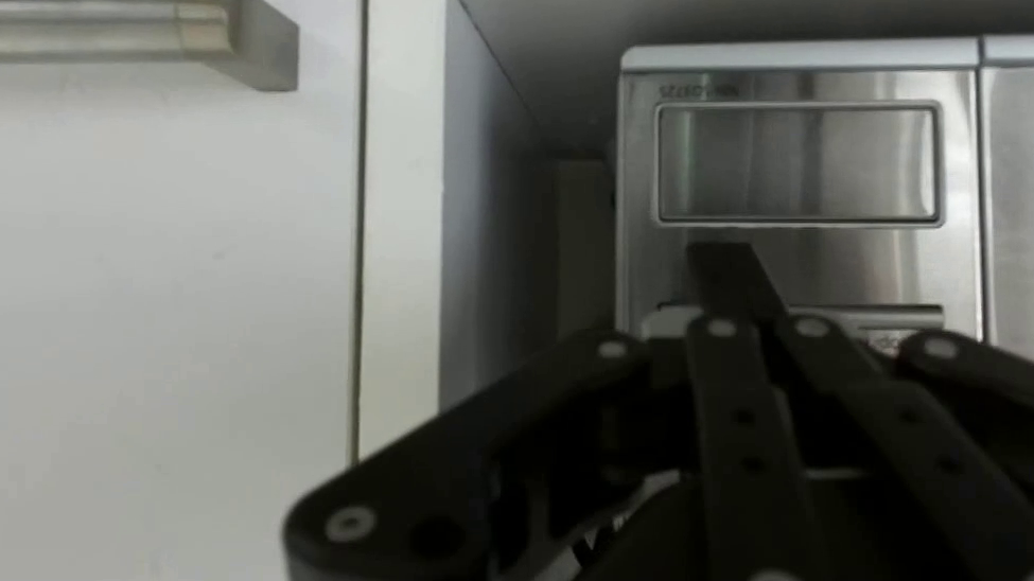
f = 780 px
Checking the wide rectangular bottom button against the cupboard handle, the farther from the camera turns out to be the wide rectangular bottom button.
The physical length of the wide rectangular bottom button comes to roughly 3 inches.
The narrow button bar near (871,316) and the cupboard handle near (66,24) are 7 inches apart.
